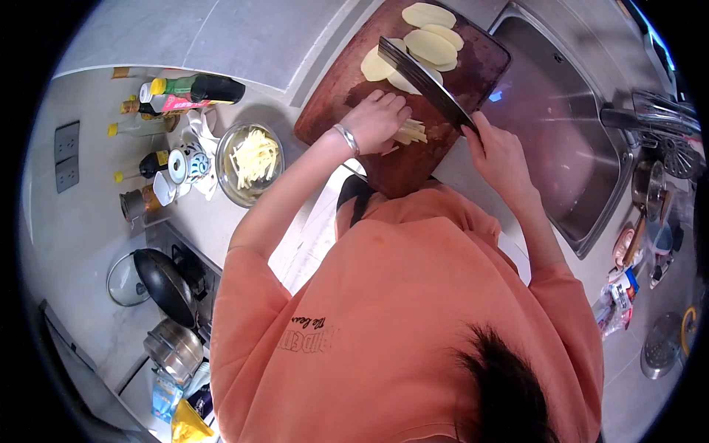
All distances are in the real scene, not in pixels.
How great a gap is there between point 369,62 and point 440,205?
0.28 m

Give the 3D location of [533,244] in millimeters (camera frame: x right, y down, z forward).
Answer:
(231, 25, 250)

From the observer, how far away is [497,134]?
223 mm

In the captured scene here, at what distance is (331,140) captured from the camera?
0.28m

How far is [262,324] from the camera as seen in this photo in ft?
0.70

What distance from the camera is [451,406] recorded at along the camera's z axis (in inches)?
4.66

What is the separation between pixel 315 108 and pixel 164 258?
0.63m

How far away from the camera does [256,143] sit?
1.375 feet

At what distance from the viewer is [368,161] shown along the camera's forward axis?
400 millimetres

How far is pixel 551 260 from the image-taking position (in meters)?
0.24

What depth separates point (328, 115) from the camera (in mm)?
376

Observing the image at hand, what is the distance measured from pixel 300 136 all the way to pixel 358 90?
0.14 meters

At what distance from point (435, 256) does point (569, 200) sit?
0.66 meters

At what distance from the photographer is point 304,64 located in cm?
32.0

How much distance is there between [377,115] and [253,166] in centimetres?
30.2

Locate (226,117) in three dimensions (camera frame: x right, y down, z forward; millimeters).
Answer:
(-329, -259, 419)

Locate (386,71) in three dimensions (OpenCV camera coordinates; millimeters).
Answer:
(35, -269, 327)
